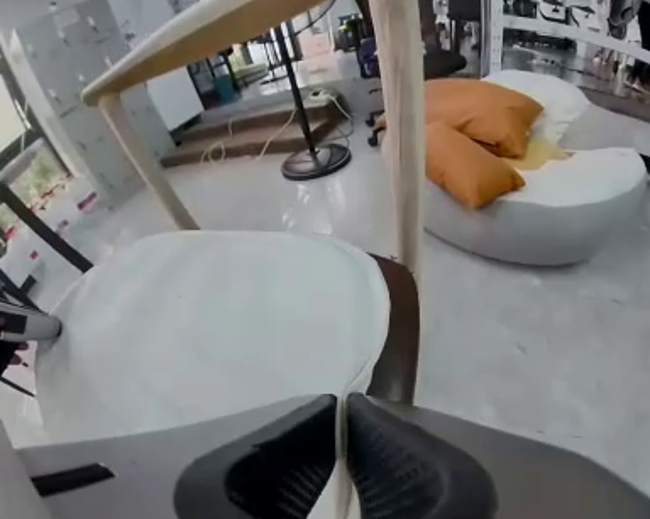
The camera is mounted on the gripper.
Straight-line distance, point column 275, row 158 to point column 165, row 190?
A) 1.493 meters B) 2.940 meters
A
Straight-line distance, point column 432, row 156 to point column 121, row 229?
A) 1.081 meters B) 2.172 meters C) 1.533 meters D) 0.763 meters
B
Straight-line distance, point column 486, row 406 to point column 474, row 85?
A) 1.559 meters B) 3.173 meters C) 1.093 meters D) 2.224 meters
C
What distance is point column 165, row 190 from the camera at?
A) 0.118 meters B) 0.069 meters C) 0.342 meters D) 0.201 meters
C
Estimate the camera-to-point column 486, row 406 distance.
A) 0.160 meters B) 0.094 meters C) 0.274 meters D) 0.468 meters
D
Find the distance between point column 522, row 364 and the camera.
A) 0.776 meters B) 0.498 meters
B
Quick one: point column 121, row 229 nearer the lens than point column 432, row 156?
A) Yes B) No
B
